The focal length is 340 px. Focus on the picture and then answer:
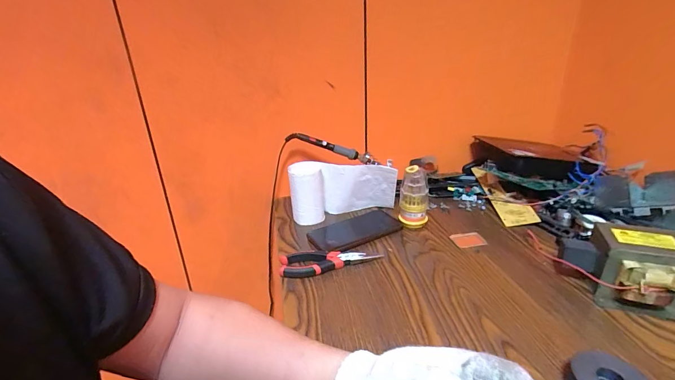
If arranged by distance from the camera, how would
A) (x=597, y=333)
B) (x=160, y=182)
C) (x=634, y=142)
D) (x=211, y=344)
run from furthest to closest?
(x=634, y=142) → (x=160, y=182) → (x=597, y=333) → (x=211, y=344)

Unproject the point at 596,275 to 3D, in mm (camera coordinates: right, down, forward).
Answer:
(320, 106, 427)

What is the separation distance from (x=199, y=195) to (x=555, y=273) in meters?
0.692

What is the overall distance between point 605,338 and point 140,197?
83.0 cm

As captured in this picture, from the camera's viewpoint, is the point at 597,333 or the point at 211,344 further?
the point at 597,333

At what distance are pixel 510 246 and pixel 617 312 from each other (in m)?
0.159

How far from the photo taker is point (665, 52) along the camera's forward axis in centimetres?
65.8

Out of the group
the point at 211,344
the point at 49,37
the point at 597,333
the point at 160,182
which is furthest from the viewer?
the point at 160,182

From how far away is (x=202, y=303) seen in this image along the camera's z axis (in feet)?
1.228

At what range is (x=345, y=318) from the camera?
435 mm

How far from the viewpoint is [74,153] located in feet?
2.215

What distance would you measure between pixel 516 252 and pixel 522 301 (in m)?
0.114

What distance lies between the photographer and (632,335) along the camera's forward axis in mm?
383

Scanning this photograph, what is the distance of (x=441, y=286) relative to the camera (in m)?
0.471

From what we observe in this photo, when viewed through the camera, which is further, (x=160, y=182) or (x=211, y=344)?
(x=160, y=182)

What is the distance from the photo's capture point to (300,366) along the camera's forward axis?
0.306 m

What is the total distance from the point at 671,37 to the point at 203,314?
88.0 cm

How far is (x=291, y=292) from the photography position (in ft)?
1.604

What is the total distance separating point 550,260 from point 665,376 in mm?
188

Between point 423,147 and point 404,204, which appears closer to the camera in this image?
point 404,204

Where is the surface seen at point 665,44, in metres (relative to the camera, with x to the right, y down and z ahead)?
(0.606, -0.268, 0.637)

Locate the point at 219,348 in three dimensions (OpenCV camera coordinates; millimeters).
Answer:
(-113, 152, 331)

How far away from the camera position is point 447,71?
0.545 meters
